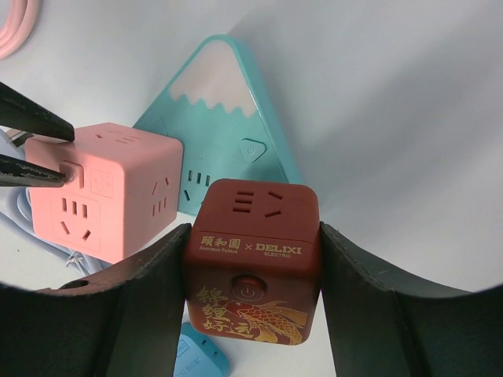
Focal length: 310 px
Between the pink socket cube seen at (118, 199) and the teal mountain-shaped power strip seen at (215, 106), which is nearer the lens?
1. the pink socket cube
2. the teal mountain-shaped power strip
-> 1
i wonder if the dark red cube socket seen at (252, 257) is wider than 4 inches
1. No
2. Yes
-> 1
